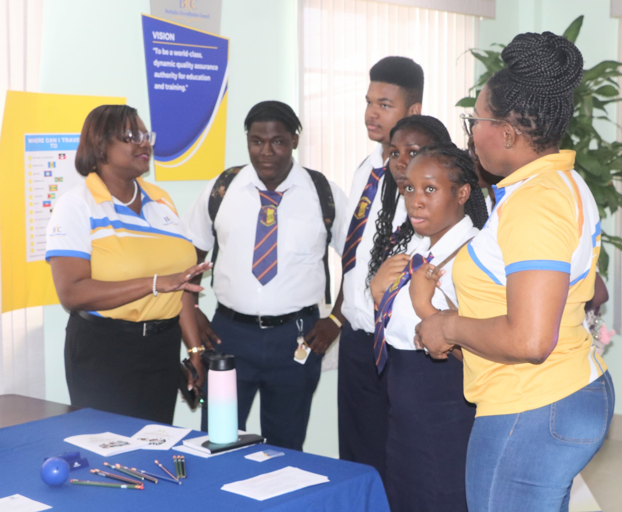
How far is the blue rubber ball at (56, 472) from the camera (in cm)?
154.5
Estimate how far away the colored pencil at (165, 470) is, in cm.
161.7
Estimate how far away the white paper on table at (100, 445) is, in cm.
181.5
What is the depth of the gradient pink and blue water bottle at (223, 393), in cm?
181.9
